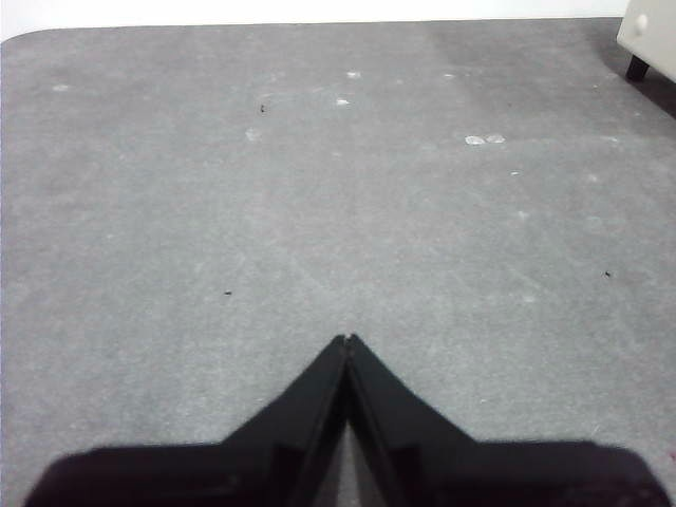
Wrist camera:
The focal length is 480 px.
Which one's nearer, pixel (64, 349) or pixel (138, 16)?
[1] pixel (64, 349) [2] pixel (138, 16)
[1]
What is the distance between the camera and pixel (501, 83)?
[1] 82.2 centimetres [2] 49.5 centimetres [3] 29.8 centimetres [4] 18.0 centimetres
[2]
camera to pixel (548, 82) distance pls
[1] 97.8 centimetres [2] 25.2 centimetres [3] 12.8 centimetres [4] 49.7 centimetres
[4]
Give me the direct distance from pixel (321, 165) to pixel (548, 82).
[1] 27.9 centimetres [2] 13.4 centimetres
[1]
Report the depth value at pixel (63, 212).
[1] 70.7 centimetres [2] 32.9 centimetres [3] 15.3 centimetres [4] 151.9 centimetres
[2]
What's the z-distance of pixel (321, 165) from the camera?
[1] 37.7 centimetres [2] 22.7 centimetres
[1]
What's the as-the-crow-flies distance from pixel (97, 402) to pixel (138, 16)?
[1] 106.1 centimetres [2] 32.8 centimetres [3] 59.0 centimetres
[3]
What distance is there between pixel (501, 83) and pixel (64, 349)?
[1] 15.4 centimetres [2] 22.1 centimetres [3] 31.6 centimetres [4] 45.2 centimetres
[4]
